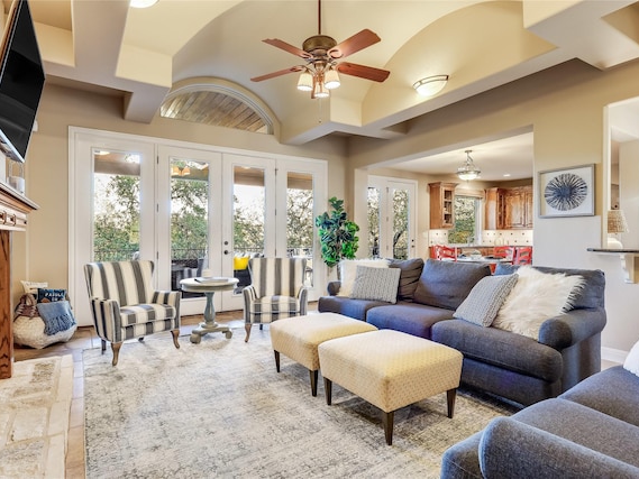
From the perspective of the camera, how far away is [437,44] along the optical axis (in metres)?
3.87

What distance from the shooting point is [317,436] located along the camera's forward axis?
6.72 feet

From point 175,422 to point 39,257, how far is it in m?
3.10

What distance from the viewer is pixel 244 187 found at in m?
5.48

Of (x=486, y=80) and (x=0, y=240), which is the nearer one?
(x=0, y=240)

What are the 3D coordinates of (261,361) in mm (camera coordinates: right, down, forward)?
(-517, 1078, 3245)

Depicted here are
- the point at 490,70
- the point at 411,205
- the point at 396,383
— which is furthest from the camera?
the point at 411,205

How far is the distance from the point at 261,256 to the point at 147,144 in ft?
7.23

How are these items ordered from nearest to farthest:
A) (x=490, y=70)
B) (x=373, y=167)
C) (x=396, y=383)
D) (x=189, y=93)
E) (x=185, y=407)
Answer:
(x=396, y=383) → (x=185, y=407) → (x=490, y=70) → (x=189, y=93) → (x=373, y=167)

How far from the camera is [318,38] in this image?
2.85m

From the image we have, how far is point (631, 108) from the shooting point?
3.88 m

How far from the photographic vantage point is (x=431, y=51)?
3.92m

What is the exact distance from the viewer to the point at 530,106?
3856mm

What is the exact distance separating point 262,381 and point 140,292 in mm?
1756

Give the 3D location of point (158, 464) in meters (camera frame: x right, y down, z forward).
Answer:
(-0.79, 1.10, 1.78)

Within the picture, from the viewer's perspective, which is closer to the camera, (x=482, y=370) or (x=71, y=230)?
(x=482, y=370)

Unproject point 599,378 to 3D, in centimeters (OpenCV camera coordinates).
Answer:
(127, 63, 174)

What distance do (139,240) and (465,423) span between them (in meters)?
4.10

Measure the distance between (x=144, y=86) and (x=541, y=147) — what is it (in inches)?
154

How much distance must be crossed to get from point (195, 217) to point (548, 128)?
166 inches

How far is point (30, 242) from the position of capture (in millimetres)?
4009

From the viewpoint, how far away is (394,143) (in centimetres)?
555

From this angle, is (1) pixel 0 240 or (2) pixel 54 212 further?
(2) pixel 54 212
